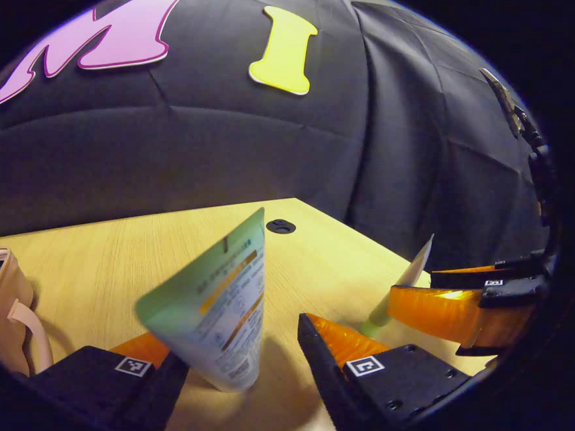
What distance separates point (420, 235) from the camera? Answer: 22.8 in
Depth estimate for point (336, 101), please. Answer: 17.2 in
Find the distance between point (279, 244) and the camera. Answer: 12.5 in
Depth of point (244, 111) from the viewer? Answer: 12.8 in
Who is nearer to the camera, point (362, 203) or point (168, 366)? Answer: point (168, 366)
Camera-to-point (156, 101) range? Answer: 8.9 in
What's the 3D distance point (244, 111) to point (420, 235)? Answer: 25.0 in
I'd like to know the distance between point (279, 244) and point (168, 366). Answer: 10.5 in
